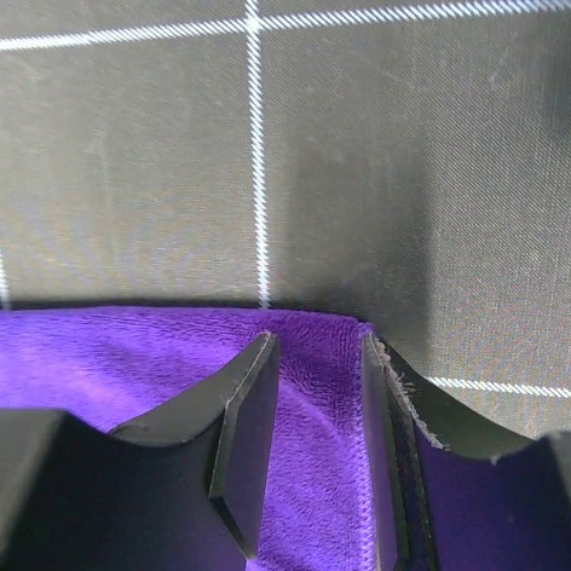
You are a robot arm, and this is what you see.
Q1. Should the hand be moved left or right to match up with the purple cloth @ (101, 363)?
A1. left

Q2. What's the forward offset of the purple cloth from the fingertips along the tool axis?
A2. 0.8 cm

